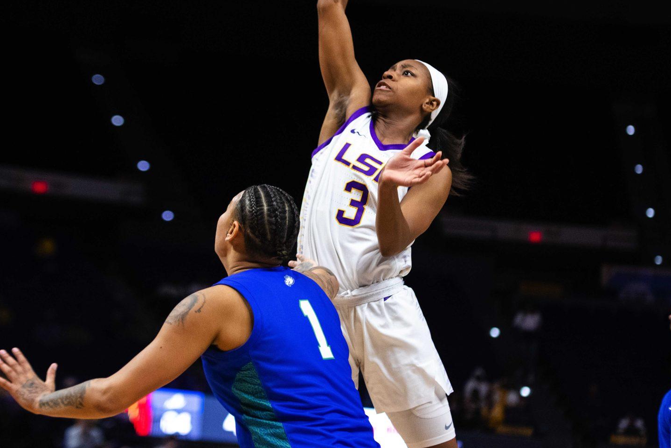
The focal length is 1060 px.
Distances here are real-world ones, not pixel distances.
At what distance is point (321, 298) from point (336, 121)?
4.69ft

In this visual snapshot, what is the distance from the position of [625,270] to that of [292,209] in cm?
1814

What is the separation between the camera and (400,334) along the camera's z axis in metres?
4.15

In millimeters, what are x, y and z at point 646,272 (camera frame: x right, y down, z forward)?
(5921, 921, 20102)

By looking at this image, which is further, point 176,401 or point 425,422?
point 176,401

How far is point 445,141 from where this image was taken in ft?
15.3

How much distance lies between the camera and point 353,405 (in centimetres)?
324

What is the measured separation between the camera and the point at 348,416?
10.5 feet

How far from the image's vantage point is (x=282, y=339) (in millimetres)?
3126

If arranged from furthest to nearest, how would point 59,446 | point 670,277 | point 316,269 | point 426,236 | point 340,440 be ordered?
1. point 426,236
2. point 670,277
3. point 59,446
4. point 316,269
5. point 340,440

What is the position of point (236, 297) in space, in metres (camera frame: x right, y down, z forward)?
(-0.29, 0.22, 3.12)

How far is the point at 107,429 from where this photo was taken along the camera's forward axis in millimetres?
15781

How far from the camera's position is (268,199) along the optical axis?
10.9ft

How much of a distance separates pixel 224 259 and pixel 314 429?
69 centimetres

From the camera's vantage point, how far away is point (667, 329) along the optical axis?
65.2 ft

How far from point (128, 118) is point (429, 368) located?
20121 millimetres

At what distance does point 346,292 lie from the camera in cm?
418

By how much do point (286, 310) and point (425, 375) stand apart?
1162 millimetres

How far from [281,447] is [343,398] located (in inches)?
9.9

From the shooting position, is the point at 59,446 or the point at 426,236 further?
the point at 426,236

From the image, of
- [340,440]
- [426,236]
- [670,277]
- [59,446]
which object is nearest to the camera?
[340,440]

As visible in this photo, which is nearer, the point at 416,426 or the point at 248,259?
the point at 248,259

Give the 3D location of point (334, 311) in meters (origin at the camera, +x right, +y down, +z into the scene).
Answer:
(0.00, 0.28, 3.37)
